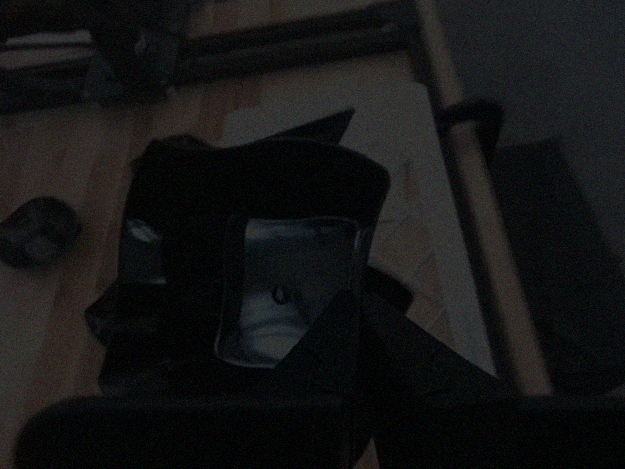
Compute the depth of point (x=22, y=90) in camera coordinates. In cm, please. 58.9 cm
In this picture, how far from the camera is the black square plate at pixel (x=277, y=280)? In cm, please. 13.0 cm
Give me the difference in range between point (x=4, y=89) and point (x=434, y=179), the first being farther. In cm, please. 13.8 cm
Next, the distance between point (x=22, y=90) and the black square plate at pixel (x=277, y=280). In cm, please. 64.3 cm
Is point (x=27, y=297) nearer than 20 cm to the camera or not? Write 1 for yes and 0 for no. 0
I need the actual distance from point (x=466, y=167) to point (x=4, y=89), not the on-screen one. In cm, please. 61.5 cm
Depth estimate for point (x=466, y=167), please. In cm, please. 42.3 cm
